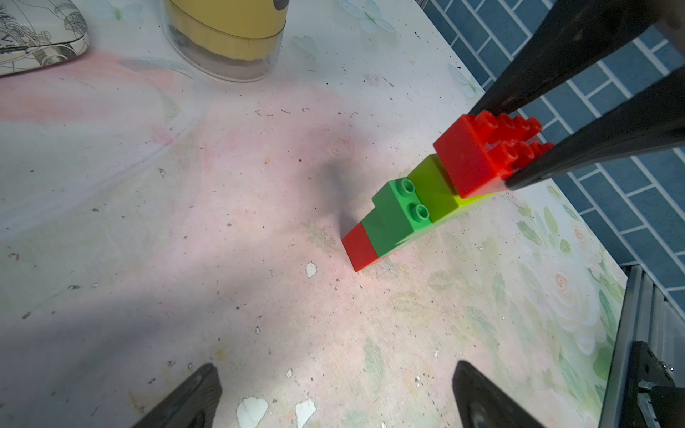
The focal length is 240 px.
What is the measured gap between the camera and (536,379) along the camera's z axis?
0.260m

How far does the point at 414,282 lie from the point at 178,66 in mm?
297

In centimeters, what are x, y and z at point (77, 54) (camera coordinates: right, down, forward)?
(-19.3, -12.4, 18.0)

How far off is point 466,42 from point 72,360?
790mm

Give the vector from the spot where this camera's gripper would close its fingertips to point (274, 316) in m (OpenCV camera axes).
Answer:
(-0.045, 0.010, 0.082)

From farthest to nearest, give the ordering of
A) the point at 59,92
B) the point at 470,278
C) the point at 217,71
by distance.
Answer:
the point at 470,278
the point at 217,71
the point at 59,92

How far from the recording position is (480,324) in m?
0.256

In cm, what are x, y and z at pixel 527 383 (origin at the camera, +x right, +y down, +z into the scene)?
(20.4, 15.3, 25.3)

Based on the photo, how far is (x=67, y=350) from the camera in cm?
13.0

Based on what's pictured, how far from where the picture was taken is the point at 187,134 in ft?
0.665

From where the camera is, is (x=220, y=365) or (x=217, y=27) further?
(x=217, y=27)

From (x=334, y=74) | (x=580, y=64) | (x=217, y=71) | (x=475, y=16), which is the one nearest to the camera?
(x=580, y=64)

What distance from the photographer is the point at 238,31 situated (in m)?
0.199

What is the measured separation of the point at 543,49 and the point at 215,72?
248 millimetres

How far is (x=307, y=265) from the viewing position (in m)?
0.202

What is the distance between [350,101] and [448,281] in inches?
9.23

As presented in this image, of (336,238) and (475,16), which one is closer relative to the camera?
(336,238)

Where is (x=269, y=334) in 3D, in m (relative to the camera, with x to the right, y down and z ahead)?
(-0.047, 0.071, 0.172)

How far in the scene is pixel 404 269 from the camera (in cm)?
24.1

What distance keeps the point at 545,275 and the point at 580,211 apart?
0.321 metres

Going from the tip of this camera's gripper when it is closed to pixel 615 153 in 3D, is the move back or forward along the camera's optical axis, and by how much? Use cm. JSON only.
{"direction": "back", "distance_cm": 1.9}

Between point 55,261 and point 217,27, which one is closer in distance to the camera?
point 55,261

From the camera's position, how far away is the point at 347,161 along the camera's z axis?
0.264 metres

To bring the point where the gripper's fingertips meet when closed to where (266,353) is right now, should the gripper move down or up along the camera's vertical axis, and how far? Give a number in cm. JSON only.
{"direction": "down", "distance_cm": 3.0}

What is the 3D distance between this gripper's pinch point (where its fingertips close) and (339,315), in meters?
0.103

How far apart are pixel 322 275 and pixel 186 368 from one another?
10.7cm

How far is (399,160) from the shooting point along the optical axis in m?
0.302
